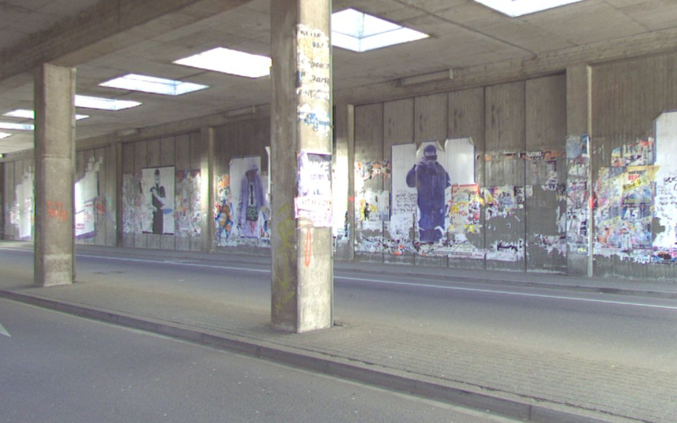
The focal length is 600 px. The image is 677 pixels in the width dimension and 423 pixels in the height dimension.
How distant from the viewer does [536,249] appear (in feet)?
44.6

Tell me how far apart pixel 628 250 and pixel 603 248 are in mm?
522

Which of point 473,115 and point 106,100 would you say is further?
point 106,100

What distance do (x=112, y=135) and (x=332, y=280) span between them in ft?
75.9

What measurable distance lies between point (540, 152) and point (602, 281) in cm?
318

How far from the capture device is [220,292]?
1159 cm

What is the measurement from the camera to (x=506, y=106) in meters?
14.1

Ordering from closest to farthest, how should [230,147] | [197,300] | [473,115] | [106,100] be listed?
[197,300]
[473,115]
[106,100]
[230,147]

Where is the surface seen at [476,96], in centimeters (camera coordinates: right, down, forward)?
(342, -277, 1469)

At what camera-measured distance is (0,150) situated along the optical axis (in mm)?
33428

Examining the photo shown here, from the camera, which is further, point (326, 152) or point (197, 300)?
point (197, 300)

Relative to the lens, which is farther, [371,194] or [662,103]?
[371,194]

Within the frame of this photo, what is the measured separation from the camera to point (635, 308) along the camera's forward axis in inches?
347

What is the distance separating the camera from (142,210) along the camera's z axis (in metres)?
26.3

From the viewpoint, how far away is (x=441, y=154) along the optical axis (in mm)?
15455

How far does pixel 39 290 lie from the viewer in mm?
11381

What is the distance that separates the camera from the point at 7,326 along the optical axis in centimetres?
840

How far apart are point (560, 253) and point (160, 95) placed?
1208cm

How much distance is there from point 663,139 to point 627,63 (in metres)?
1.72

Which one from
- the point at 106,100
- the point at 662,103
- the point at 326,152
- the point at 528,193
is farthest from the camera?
the point at 106,100

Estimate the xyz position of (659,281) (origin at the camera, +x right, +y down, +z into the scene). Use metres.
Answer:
(6.43, 1.35, 11.66)

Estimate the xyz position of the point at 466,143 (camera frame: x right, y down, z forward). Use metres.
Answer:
(3.21, -1.65, 14.93)

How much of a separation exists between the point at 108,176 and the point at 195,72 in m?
15.2
